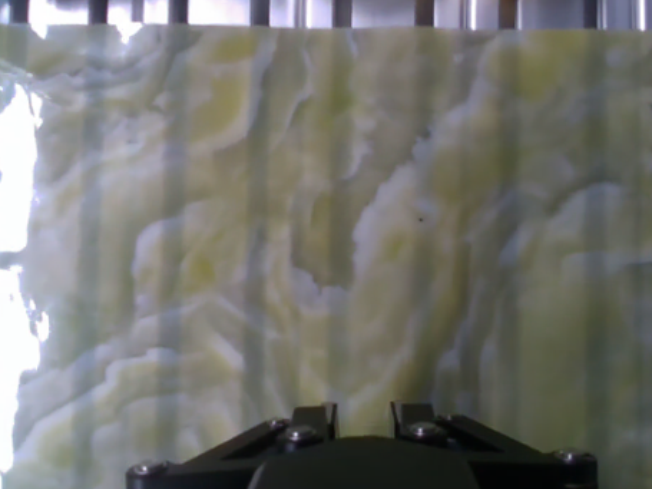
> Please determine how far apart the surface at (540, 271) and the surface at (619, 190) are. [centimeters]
Close to 5.3 cm.
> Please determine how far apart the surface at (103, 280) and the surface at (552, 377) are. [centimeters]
Close to 21.7 cm.
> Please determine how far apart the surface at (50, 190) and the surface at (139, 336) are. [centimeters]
Close to 8.3 cm.
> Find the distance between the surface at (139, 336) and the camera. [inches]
Approximately 12.5 in.
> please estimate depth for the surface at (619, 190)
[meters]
0.294 m, roughly.
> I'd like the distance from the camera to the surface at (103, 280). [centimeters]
32.0 cm, roughly.
